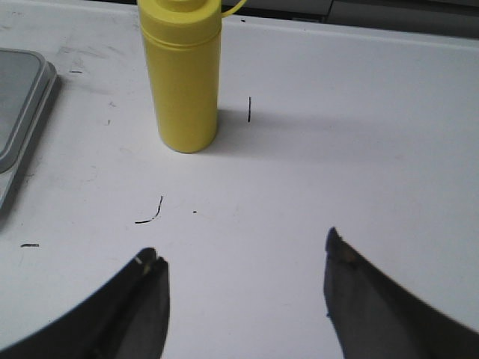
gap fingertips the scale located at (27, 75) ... 37 cm
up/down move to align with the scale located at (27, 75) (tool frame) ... up by 3 cm
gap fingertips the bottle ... 20 cm
